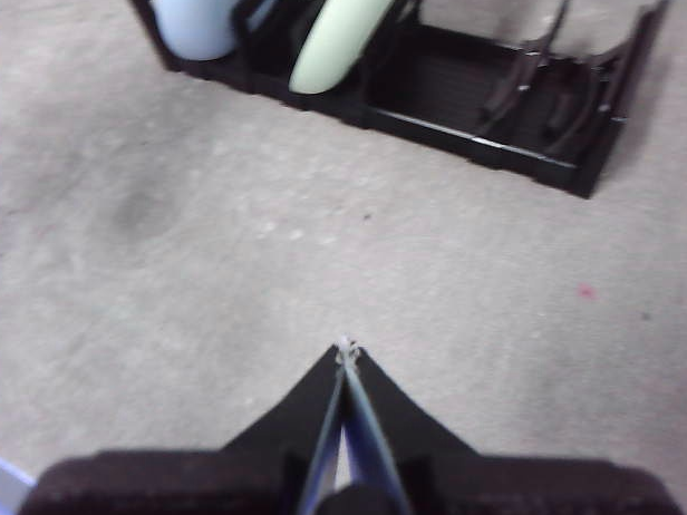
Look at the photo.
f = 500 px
- additional distance the surface at (36,109) beyond the rack at pixel (509,99): 102 millimeters
